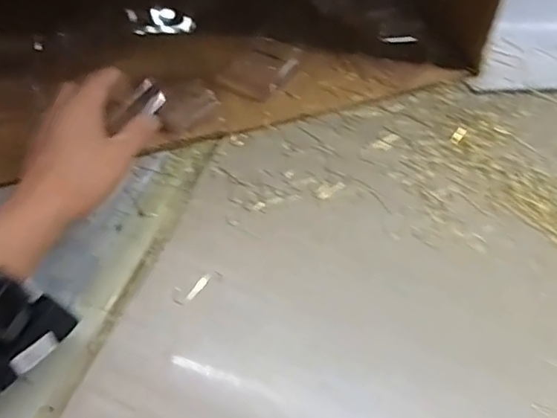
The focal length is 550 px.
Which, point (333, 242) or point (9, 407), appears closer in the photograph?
point (9, 407)

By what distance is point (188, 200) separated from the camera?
0.514m

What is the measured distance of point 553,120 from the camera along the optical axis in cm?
56.7

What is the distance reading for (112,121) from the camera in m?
0.445

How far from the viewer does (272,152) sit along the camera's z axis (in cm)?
54.3

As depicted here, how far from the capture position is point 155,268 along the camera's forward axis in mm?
468

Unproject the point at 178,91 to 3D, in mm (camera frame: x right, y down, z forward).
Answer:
(-100, -117, 552)

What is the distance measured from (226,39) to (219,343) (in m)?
0.350

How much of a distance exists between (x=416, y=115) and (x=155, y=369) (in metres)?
0.353

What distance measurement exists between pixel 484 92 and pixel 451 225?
0.612 ft

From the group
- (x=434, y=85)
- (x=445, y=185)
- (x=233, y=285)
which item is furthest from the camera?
(x=434, y=85)

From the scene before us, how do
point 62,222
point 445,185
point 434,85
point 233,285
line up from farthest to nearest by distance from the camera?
point 434,85 > point 445,185 > point 233,285 > point 62,222

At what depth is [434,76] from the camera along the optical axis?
60.0 cm

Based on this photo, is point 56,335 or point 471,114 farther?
point 471,114

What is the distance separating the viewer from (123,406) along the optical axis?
0.410 meters

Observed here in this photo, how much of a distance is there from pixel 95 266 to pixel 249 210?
14.2 centimetres

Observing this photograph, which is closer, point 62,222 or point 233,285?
point 62,222

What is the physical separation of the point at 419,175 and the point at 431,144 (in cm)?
4.4

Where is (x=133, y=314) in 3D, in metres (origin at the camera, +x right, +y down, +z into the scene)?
(-0.116, 0.084, 0.441)

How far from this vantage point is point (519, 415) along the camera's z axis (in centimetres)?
38.0

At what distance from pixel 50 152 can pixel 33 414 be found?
187 millimetres

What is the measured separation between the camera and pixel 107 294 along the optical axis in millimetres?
456

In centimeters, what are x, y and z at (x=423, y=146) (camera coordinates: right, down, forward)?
(14.2, -6.1, 54.3)
